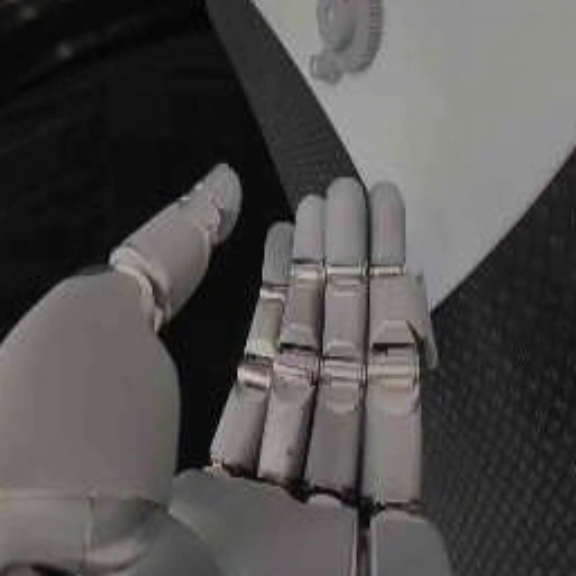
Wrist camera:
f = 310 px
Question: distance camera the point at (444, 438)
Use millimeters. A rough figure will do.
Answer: 198 mm

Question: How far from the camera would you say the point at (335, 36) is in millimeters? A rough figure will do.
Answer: 179 mm

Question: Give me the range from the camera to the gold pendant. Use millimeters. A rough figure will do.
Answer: I'd need a view that shows the gold pendant, and this one doesn't.

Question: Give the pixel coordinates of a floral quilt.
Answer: I can't find the floral quilt in this picture.

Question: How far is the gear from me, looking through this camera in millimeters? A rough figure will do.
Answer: 164 mm

